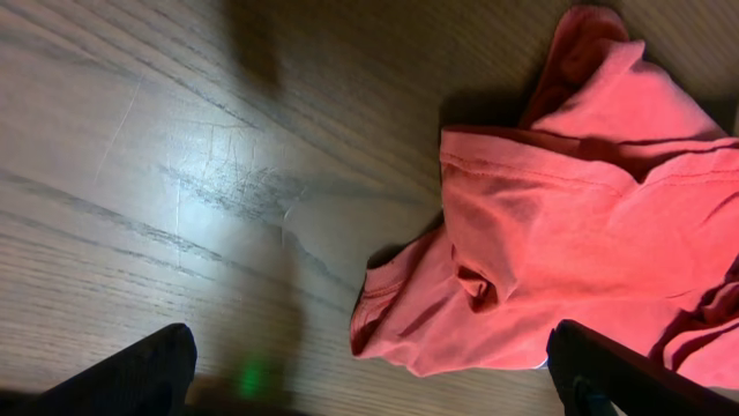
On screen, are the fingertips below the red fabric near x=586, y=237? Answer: Yep.
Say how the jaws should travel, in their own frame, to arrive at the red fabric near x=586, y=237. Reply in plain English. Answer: Go 13.2 centimeters right, 4.4 centimeters down and 12.8 centimeters forward.
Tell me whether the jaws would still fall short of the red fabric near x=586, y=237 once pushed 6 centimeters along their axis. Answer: yep
